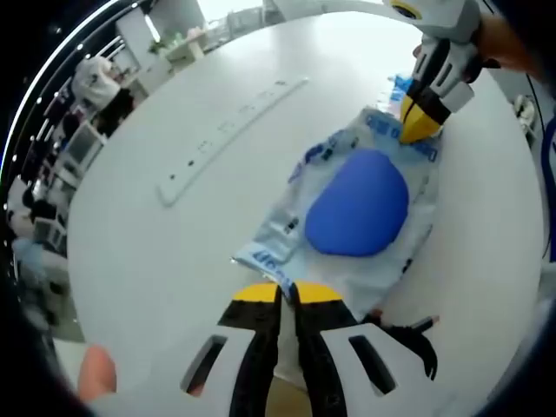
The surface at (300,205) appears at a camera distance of 15.7 centimeters.
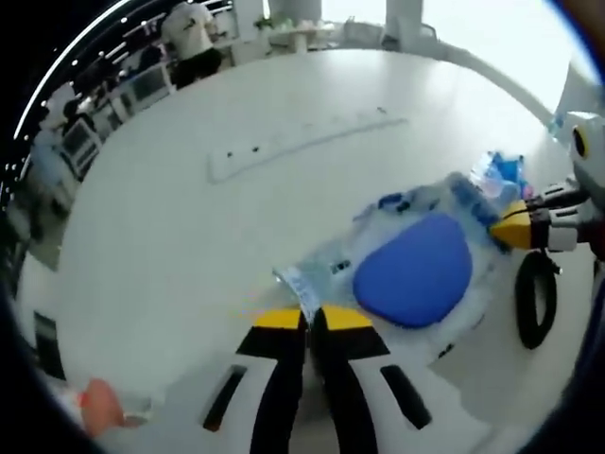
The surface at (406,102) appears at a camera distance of 29.2 centimeters.
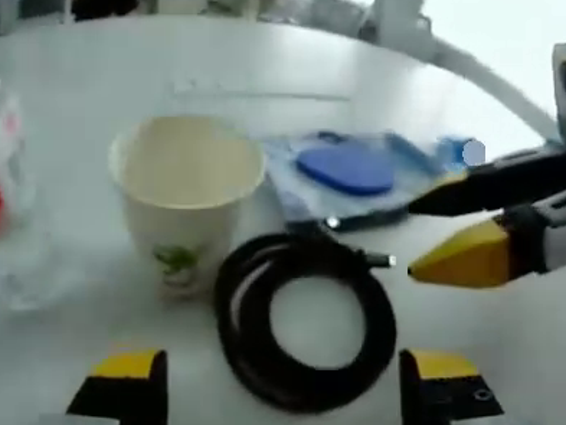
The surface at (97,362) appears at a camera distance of 11.9 centimeters.
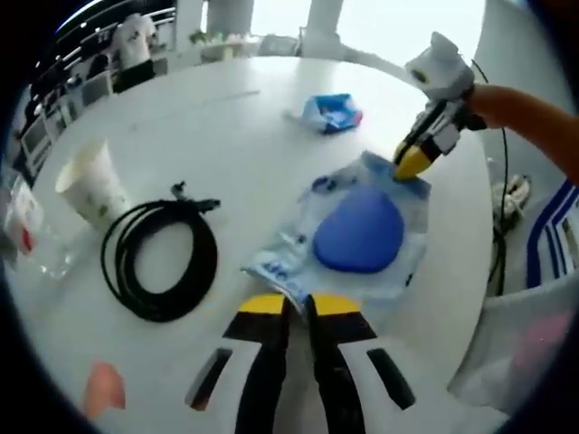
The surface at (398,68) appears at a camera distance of 146.2 centimeters.
